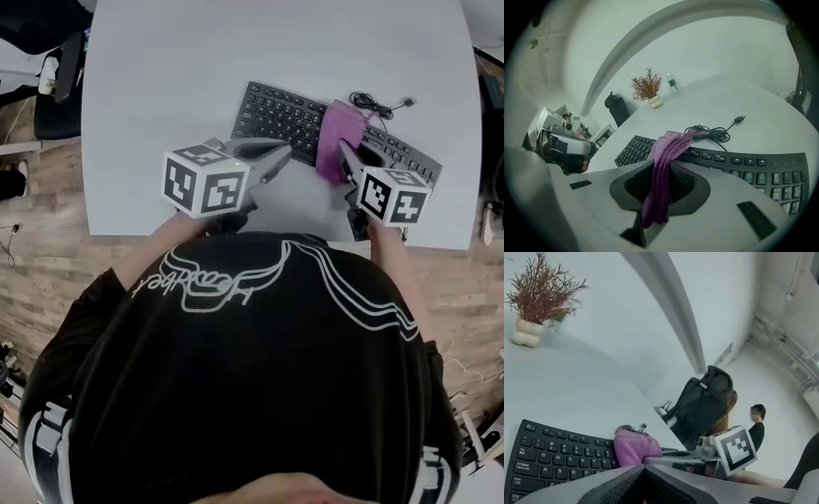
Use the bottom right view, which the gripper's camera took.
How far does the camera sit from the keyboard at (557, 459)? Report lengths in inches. 3.6 inches.
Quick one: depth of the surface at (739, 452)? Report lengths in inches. 5.7 inches.
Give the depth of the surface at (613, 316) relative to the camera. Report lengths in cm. 73.6 centimetres.
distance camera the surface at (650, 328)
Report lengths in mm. 1021 millimetres.
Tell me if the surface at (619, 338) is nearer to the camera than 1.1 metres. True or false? True.
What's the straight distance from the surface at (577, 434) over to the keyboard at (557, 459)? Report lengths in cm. 5.9 centimetres.
